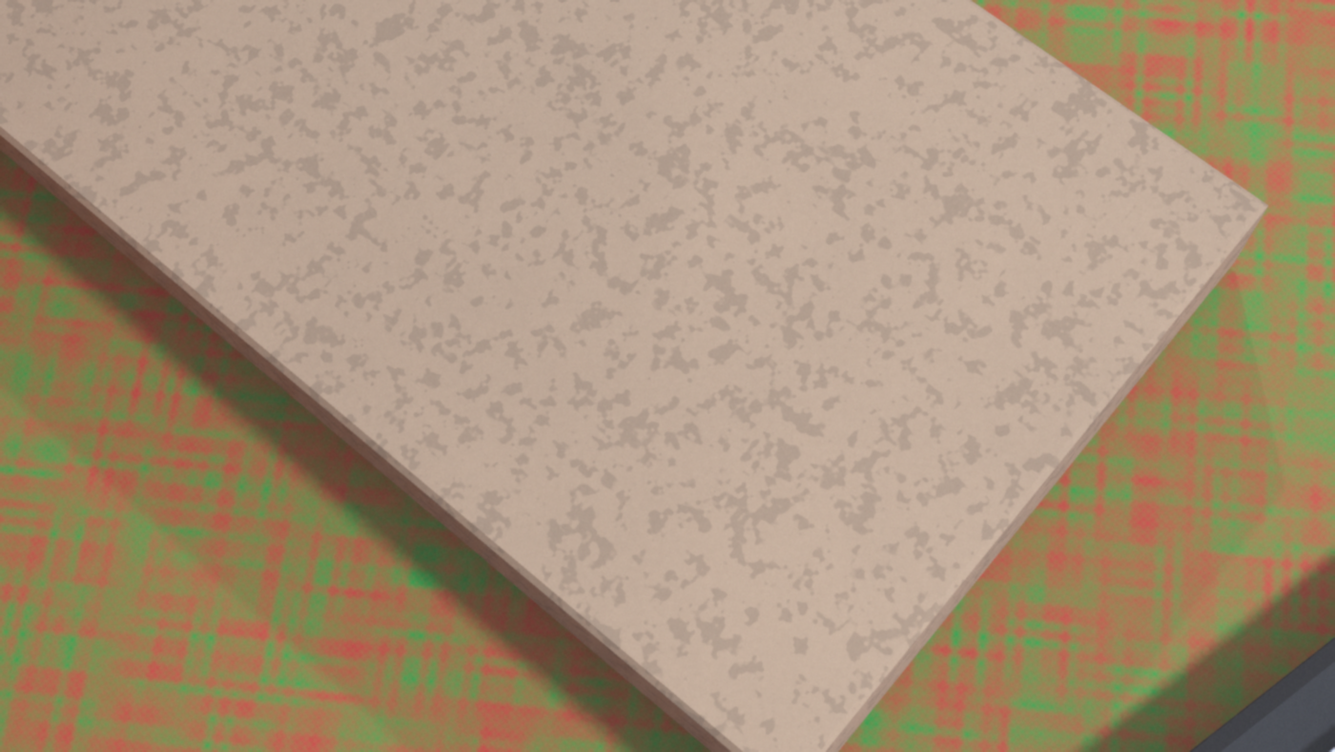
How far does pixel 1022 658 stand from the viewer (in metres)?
0.245

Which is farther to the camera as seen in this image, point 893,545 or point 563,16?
point 563,16

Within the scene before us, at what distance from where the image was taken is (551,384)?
239 mm

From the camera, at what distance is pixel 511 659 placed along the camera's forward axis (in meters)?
0.249

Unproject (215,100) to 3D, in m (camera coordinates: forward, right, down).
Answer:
(0.255, -0.060, -0.037)

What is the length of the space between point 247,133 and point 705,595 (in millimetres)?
87

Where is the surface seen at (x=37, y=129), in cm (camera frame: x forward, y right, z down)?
(25.5, -8.4, -3.3)

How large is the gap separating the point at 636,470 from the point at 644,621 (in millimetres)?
19

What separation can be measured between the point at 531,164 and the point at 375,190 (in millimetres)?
21

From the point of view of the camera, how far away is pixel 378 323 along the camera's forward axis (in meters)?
0.243

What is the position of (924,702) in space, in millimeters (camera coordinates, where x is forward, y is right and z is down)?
(244, 33, 42)

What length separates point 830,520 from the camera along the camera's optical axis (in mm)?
232

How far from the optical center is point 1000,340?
0.238 metres

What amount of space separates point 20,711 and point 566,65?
4.36 inches

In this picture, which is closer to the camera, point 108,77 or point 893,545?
point 893,545

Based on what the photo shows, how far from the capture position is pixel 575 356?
24.0 centimetres

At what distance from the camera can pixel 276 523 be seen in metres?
0.257

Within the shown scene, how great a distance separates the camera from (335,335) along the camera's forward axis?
0.797 ft

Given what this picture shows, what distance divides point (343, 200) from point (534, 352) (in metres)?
0.033

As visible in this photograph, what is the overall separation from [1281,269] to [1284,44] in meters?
0.034
